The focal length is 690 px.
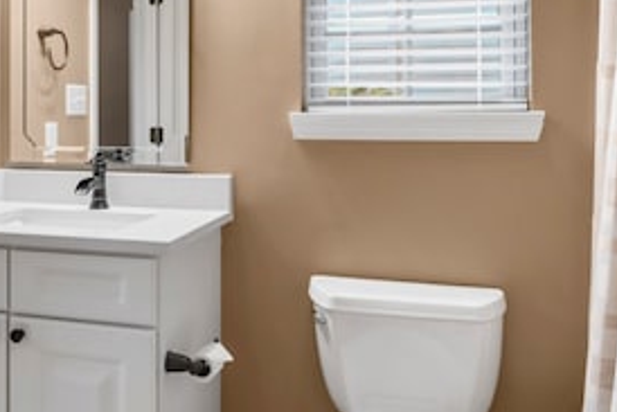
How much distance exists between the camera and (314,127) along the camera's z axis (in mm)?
1862

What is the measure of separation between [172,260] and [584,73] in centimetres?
109

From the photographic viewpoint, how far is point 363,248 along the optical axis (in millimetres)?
1924

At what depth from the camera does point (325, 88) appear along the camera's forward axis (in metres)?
1.92

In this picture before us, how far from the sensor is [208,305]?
186 centimetres

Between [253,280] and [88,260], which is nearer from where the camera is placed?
[88,260]

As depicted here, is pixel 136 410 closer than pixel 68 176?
Yes

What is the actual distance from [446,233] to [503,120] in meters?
0.32

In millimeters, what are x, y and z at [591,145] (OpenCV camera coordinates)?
(667, -157, 1830)

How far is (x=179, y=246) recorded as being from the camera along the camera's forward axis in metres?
1.55

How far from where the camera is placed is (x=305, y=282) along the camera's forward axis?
1957mm

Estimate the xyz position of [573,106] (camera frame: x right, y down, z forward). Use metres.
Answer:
(0.63, -0.25, 1.83)

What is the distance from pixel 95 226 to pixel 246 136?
1.60ft

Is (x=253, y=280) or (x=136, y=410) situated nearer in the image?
(x=136, y=410)

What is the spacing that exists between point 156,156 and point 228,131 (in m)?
0.23

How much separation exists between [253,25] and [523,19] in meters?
0.69

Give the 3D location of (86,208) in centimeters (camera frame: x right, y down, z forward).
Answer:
(-65, 1, 197)

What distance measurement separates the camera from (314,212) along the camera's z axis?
1.94m

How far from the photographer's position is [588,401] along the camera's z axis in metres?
1.57

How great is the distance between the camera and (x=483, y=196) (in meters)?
1.88

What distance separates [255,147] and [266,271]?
0.35 meters
